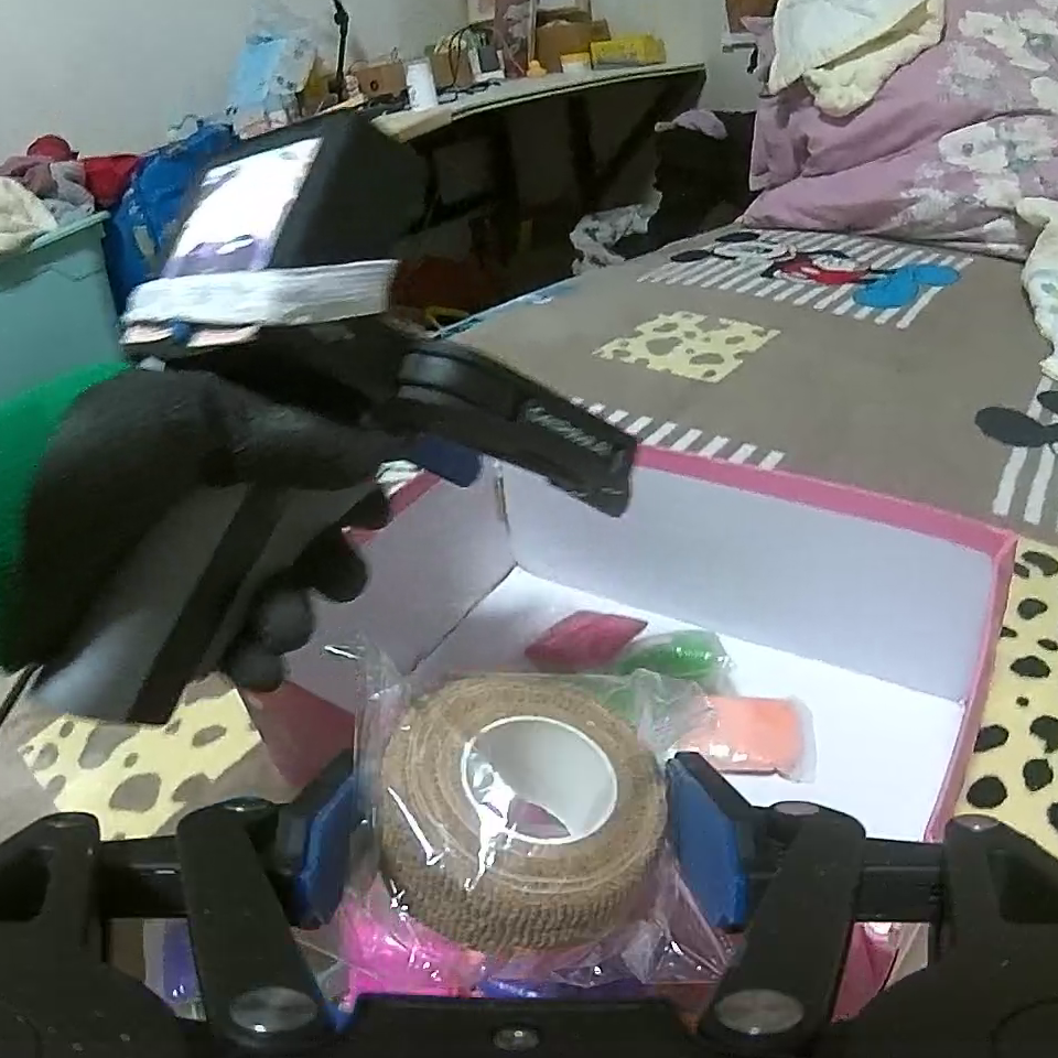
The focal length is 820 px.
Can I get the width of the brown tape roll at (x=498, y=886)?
4cm

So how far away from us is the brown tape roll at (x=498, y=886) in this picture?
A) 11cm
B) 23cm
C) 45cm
A

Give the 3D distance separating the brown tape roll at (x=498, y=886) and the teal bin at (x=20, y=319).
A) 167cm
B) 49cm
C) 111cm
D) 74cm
C

